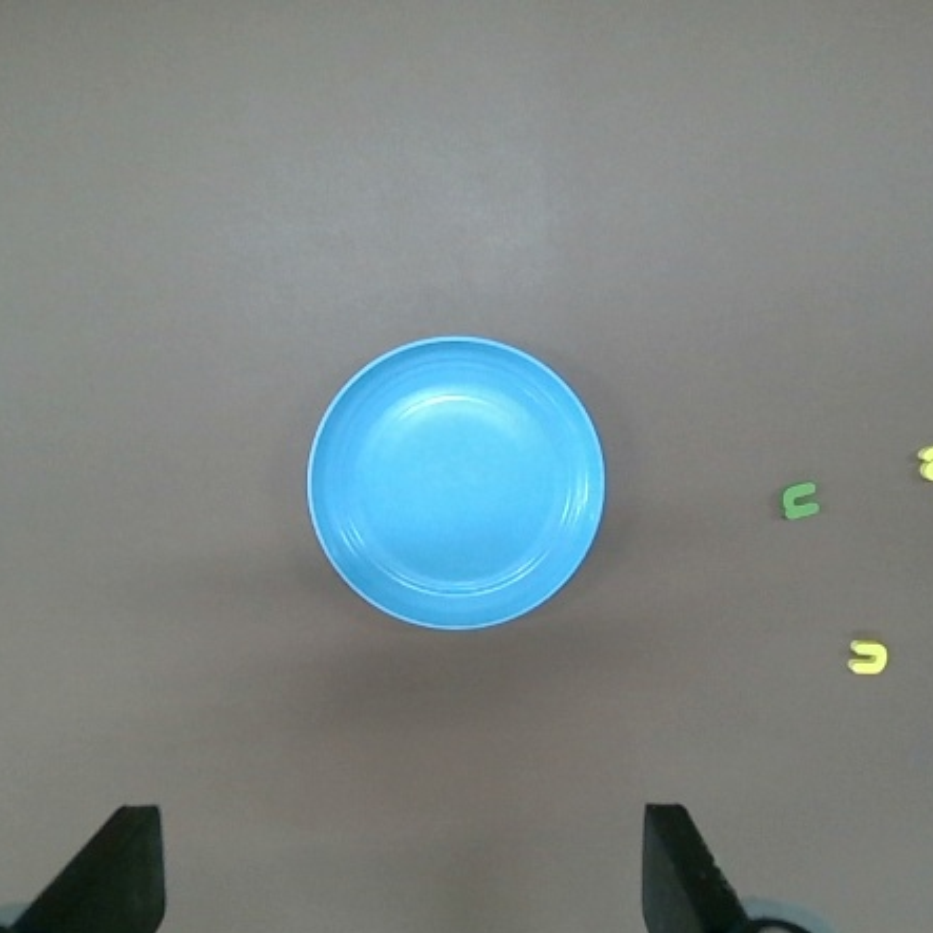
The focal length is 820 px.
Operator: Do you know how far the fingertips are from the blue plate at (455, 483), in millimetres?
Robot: The blue plate at (455, 483) is 408 millimetres away.
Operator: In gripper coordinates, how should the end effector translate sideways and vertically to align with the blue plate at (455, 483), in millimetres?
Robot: The gripper should go 9 millimetres right and 48 millimetres up.
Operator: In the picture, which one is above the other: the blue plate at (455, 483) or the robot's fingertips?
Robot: In the picture, the blue plate at (455, 483) is above the robot's fingertips.
